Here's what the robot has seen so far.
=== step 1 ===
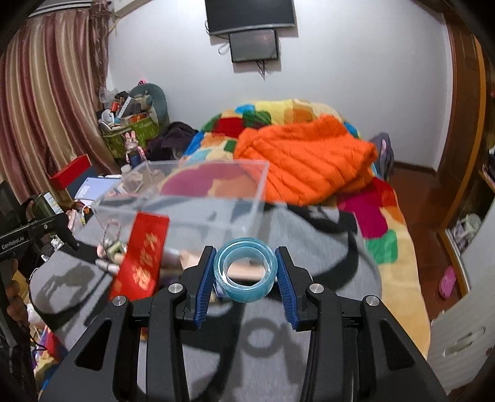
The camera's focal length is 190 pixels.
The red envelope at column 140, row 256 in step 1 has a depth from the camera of 176 mm.
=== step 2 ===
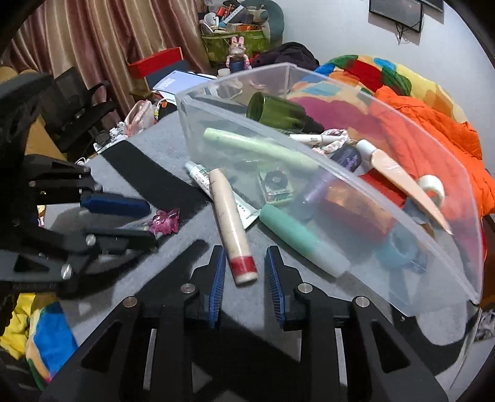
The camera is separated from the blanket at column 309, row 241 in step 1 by 242 mm.
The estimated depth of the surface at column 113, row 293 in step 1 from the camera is 153 mm.
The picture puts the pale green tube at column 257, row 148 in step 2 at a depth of 106 mm.
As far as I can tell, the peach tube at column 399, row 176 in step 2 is 136 mm from the camera.
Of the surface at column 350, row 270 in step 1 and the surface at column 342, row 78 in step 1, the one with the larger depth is the surface at column 342, row 78 in step 1.
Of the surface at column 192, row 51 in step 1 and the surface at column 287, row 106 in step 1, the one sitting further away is the surface at column 192, row 51 in step 1.
